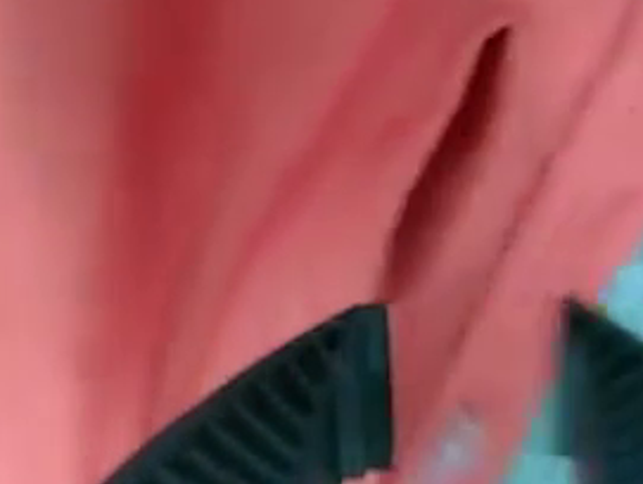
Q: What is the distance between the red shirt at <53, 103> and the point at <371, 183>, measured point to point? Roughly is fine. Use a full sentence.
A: distance from the red shirt at <53, 103> to the point at <371, 183> is roughly 4 centimeters
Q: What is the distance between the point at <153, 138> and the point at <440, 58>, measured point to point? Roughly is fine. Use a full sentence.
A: distance from the point at <153, 138> to the point at <440, 58> is roughly 4 centimeters
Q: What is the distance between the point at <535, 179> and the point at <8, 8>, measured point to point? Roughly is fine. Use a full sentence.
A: distance from the point at <535, 179> to the point at <8, 8> is roughly 7 centimeters
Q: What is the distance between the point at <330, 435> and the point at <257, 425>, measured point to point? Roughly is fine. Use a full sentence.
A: distance from the point at <330, 435> to the point at <257, 425> is roughly 1 centimeter
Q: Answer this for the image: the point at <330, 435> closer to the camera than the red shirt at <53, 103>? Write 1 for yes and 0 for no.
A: 1
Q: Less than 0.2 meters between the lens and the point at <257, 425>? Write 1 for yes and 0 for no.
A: 1
